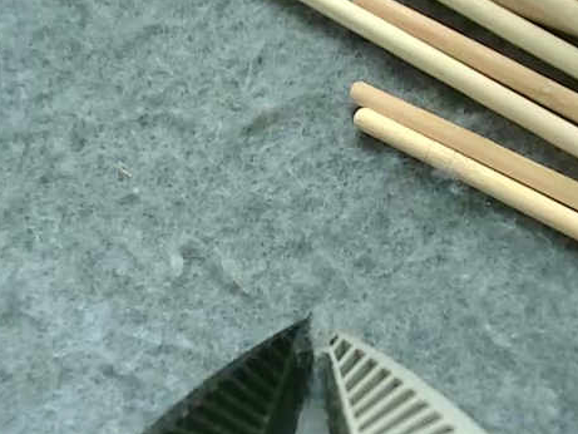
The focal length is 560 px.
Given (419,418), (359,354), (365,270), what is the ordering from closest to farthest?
(419,418)
(359,354)
(365,270)

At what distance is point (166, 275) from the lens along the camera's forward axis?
0.492 feet

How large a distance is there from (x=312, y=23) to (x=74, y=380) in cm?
11.2

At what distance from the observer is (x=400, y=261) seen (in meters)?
0.14

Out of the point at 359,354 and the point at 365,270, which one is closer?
the point at 359,354

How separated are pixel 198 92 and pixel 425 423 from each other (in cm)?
10.5

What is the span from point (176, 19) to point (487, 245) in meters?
0.10

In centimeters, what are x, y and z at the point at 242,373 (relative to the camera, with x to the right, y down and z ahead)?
(-0.9, 3.1, 11.0)

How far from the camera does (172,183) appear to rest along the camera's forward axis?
154 millimetres

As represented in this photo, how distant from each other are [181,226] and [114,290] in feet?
0.08

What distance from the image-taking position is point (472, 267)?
0.440ft

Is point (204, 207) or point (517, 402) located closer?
point (517, 402)

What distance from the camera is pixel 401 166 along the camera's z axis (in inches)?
5.58

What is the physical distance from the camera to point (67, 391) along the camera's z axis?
0.15m

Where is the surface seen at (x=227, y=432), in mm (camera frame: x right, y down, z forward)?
(-10, 36, 94)

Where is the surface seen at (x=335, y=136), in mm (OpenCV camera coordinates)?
(12, -21, 147)

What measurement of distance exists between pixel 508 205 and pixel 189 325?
0.09m

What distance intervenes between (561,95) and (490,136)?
0.70 inches

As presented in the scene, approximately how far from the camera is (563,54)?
132 mm

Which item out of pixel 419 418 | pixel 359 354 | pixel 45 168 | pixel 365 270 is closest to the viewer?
pixel 419 418

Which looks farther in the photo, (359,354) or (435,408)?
(359,354)

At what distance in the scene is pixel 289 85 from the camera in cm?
15.1

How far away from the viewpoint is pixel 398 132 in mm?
139
